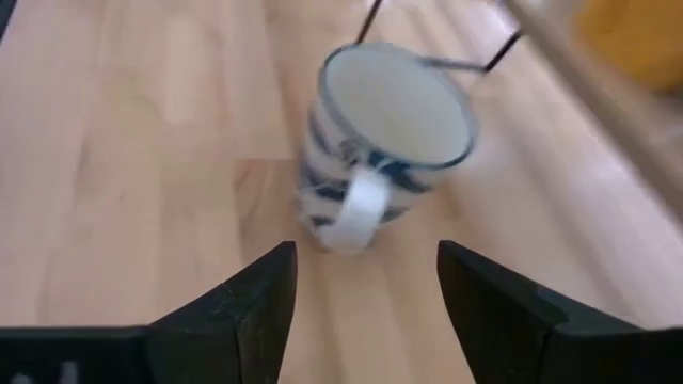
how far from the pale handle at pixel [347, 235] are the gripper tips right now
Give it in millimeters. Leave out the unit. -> 47
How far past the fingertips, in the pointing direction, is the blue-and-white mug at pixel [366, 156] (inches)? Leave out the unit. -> 2
